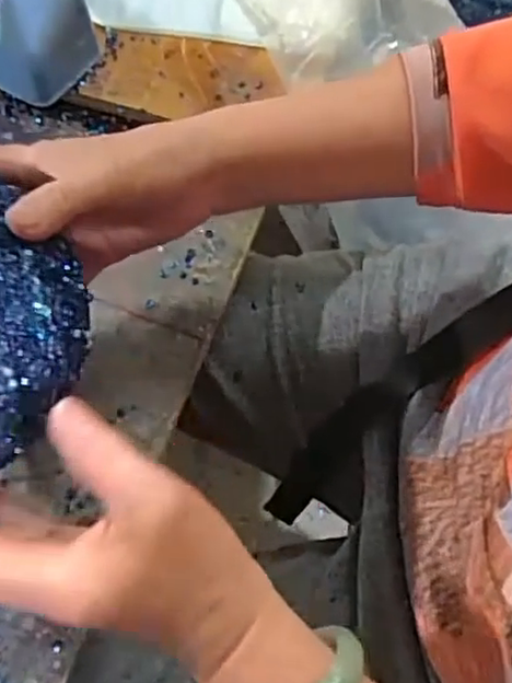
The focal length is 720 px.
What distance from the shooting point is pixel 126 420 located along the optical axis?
0.44 metres

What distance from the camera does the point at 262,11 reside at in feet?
1.57

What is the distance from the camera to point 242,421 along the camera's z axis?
535 mm

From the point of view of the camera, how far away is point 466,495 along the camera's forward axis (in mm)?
367

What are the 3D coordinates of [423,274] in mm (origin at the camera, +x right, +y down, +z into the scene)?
(117, -50, 515)

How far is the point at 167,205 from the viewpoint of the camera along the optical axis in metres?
0.36

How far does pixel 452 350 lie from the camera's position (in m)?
0.44

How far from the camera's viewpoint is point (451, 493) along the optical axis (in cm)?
38.3

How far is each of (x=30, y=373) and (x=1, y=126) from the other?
0.28 meters

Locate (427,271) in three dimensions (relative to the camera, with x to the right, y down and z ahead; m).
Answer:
(0.119, -0.052, 0.515)

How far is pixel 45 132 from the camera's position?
0.51 metres

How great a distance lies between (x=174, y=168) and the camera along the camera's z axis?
0.35m

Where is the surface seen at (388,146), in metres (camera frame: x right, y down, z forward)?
(0.067, -0.101, 0.364)

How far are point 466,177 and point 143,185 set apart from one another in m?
0.17

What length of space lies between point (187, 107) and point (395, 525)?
31.2 cm

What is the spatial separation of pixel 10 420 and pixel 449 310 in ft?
1.00

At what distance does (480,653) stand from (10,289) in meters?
0.27

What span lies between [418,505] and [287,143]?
0.655ft
